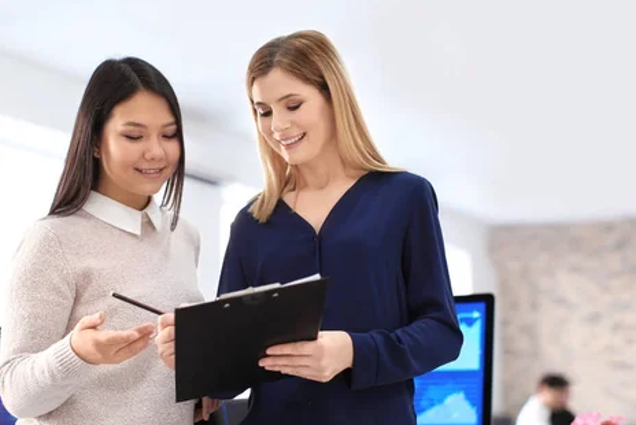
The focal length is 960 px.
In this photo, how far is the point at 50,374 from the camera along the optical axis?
53.4 inches

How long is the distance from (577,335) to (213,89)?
20.2 ft

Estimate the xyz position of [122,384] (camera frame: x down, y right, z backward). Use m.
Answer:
(0.27, -0.31, -1.51)

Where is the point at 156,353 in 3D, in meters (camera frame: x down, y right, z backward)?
(0.23, -0.26, -1.56)

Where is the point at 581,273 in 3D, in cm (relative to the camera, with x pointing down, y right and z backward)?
(70, 302, -1110)

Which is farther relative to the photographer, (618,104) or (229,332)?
(618,104)

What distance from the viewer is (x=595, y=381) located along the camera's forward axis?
10.7m

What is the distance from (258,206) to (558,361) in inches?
393

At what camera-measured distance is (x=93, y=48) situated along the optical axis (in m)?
5.60

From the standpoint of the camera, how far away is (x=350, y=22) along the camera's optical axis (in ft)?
17.2

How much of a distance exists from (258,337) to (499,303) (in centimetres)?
1037

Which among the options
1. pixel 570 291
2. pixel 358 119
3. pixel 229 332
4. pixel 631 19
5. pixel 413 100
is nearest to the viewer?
pixel 229 332

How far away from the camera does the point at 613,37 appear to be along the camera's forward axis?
221 inches

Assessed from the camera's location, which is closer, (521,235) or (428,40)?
(428,40)

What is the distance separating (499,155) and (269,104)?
6.82 meters

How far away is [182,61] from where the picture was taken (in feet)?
19.3

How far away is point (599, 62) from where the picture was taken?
19.7 feet

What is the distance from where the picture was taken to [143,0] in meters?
4.91

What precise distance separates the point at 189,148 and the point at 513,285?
5.58m

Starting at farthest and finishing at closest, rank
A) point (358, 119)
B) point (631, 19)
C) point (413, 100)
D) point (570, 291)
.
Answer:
point (570, 291)
point (413, 100)
point (631, 19)
point (358, 119)

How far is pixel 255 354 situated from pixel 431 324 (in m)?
0.26

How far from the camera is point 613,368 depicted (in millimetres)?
10657

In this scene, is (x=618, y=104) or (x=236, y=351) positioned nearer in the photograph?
(x=236, y=351)
